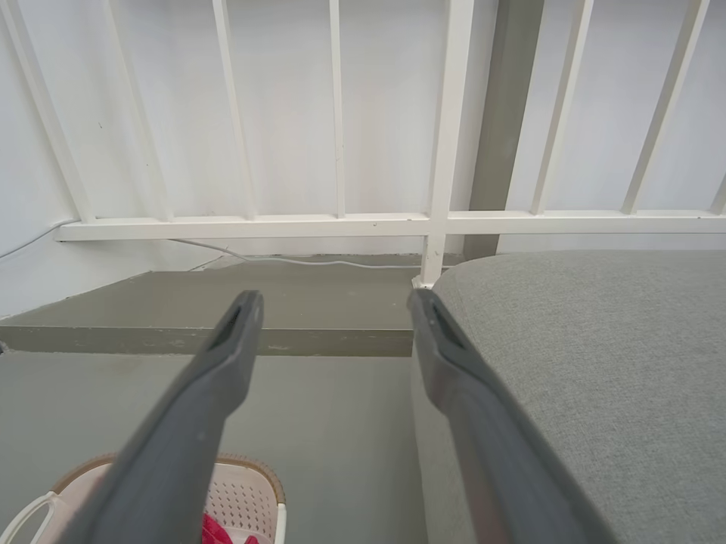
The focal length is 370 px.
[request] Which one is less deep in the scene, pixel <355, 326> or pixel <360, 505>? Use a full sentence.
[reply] Looking at pixel <355, 326> and pixel <360, 505>, what sits nearer the lens is pixel <360, 505>.
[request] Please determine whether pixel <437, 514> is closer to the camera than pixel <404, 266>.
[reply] Yep
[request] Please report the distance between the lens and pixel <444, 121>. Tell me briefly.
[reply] The camera's distance to pixel <444, 121> comes out to 27.5 inches.
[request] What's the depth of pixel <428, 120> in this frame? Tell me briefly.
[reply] Pixel <428, 120> appears at a camera distance of 36.4 inches.
